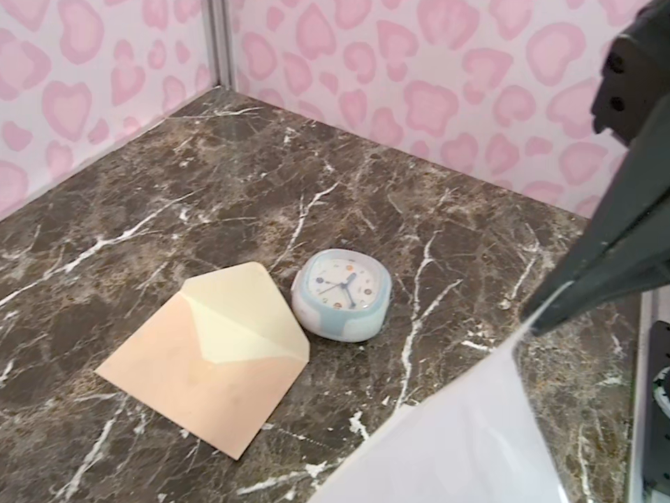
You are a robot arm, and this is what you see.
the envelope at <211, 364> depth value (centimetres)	44.6
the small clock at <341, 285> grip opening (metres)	0.097
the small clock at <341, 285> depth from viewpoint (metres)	0.485
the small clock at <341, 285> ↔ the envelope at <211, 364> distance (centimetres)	14.8
